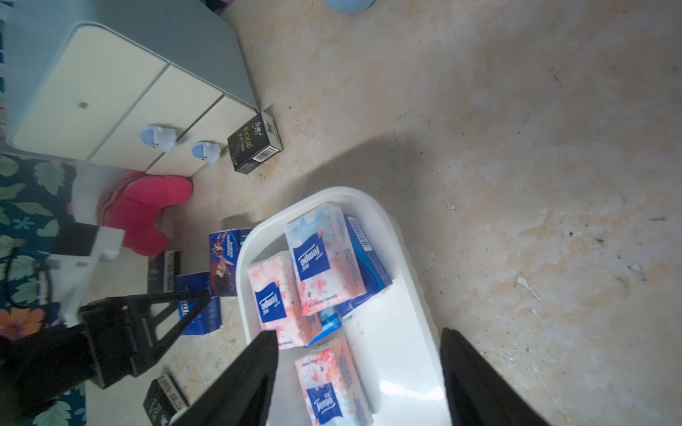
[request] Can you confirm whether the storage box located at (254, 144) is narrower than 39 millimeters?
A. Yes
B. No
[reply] B.
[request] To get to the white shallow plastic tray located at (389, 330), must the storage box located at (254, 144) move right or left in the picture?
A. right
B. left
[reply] A.
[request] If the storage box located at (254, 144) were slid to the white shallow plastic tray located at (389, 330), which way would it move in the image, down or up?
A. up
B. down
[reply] B.
